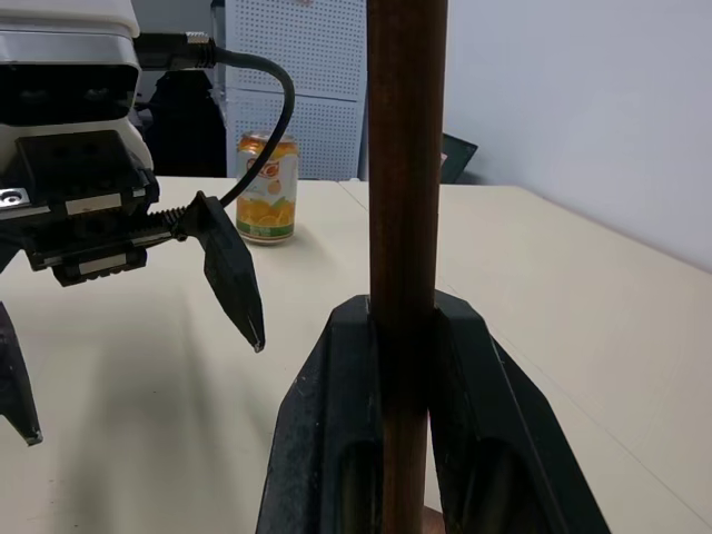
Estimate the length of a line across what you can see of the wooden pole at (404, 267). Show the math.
True size ≈ 1.2 cm
Edges: (369, 267), (435, 267)
Apparent size = 435 − 369 = 66 px
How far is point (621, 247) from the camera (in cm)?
61.6
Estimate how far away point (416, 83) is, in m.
0.068
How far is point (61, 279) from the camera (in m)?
0.183
